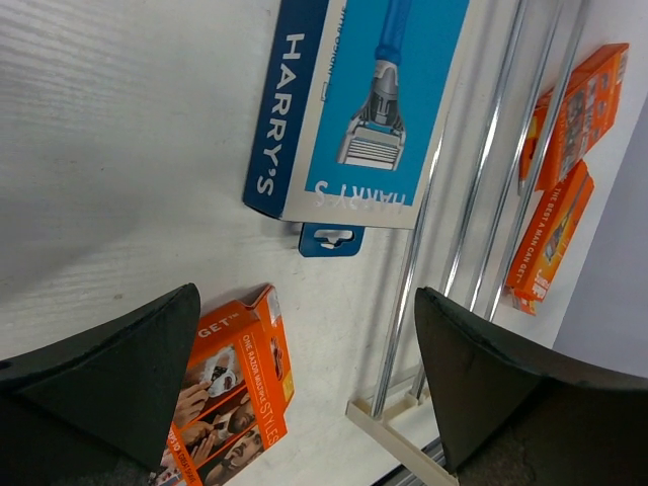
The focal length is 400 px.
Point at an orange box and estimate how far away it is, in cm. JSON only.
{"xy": [557, 217], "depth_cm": 47.3}
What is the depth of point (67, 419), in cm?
7.3
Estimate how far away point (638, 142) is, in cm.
71.3
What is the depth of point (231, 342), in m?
0.203
